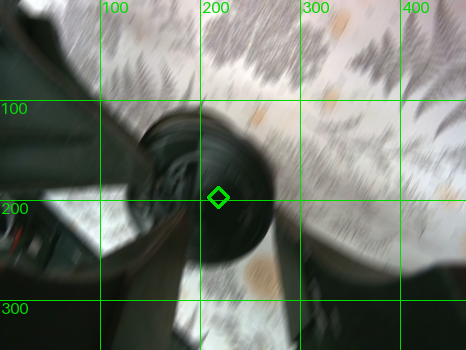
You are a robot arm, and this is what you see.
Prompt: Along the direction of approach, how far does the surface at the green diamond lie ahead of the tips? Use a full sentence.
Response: Along where the gripper points, the separation between its tips and the surface at the green diamond is 12 mm.

